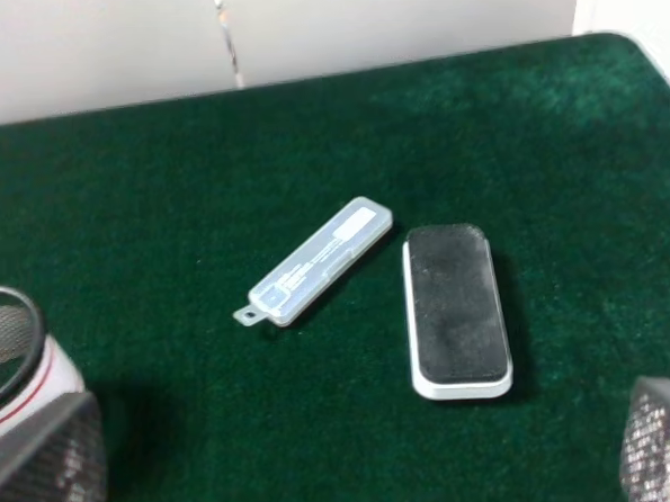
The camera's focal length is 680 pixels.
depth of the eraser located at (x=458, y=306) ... 44 cm
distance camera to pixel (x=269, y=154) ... 61 cm
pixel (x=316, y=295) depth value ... 49 cm
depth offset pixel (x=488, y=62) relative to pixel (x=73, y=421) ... 56 cm
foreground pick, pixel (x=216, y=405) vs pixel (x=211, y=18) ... Pixel (x=216, y=405)
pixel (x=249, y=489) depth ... 41 cm
